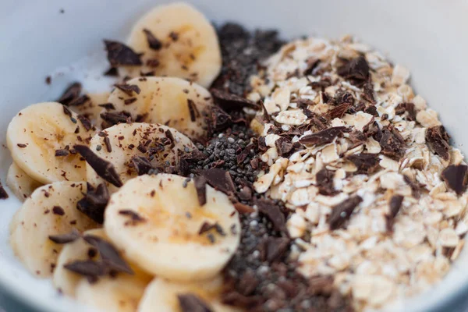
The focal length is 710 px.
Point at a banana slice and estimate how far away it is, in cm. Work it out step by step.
Position in the image: (173, 227)
Endpoints: (108, 207), (235, 247)
Size in pixels = √((235 − 108)² + (247 − 207)²) = 133 px
Actual size ≈ 3.1 cm
Depth = focal length × actual size / size in pixels = 710 × 3.1 / 133 = 16.5 cm
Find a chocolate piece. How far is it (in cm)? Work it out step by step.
Position in the image: (108, 254)
Endpoints: (86, 235), (132, 273)
Size in pixels = √((132 − 86)² + (273 − 235)²) = 60 px
Actual size ≈ 1.4 cm
Depth = focal length × actual size / size in pixels = 710 × 1.4 / 60 = 16.6 cm
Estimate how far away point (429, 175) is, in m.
0.186
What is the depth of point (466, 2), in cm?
20.0
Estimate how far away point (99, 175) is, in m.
0.181
